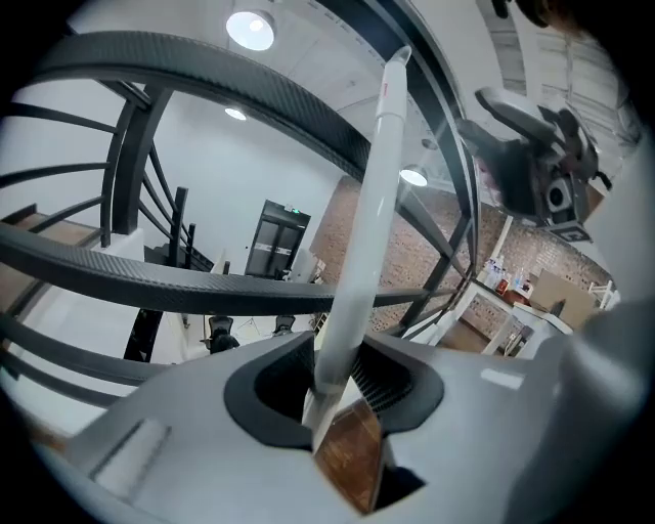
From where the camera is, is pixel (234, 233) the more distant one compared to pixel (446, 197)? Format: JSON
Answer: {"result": true}
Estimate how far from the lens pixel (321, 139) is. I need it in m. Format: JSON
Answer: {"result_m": 0.11}
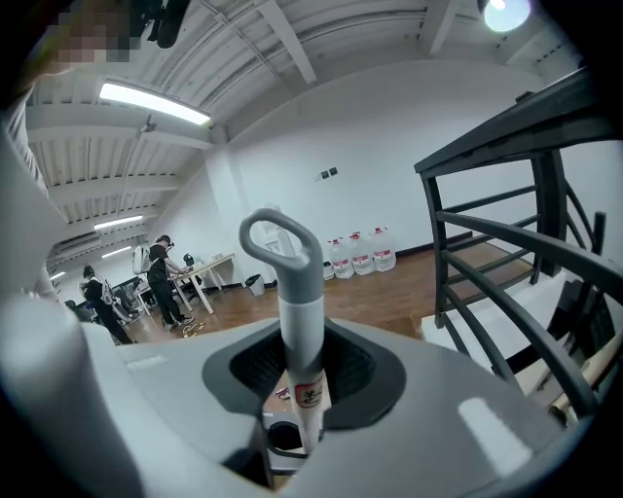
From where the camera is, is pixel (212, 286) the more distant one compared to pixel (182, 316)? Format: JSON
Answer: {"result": true}
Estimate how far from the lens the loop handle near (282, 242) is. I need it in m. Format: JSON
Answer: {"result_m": 2.12}
